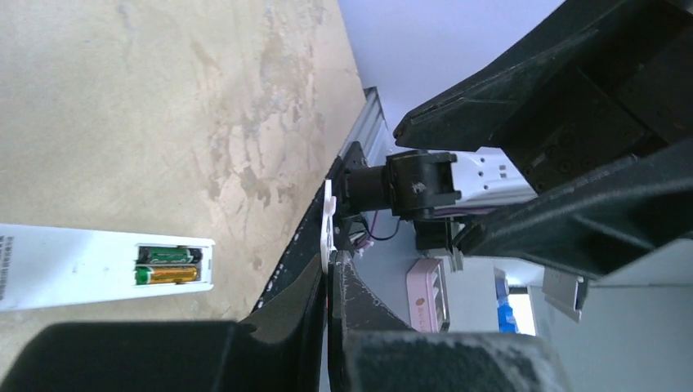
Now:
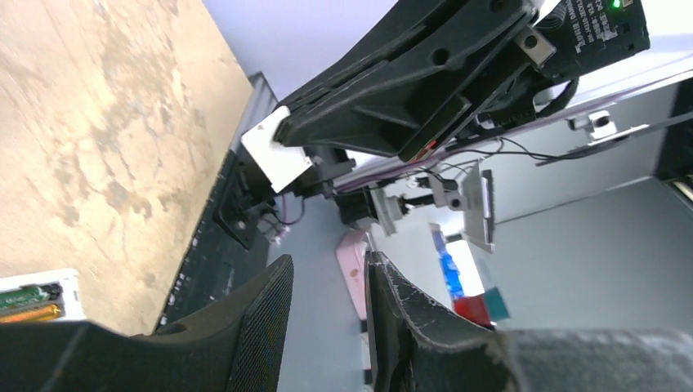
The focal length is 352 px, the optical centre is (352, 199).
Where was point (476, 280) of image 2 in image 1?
hidden
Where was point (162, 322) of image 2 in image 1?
[259, 305]
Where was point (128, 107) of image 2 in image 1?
[271, 102]
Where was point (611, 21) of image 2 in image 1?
moved
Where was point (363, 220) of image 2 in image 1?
[438, 250]
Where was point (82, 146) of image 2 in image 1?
[233, 131]
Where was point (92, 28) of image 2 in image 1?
[260, 29]
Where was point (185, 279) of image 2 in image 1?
[283, 270]
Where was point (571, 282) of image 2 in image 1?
[651, 376]
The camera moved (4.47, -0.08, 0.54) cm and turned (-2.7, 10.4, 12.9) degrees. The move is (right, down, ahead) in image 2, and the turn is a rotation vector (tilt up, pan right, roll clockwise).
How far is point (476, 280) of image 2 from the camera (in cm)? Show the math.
Match in image 1: hidden, so can't triangulate
Estimated depth ~ 297.3 cm
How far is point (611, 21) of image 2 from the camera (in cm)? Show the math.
Match in image 1: it moved, so can't triangulate
Estimated depth ~ 19.6 cm
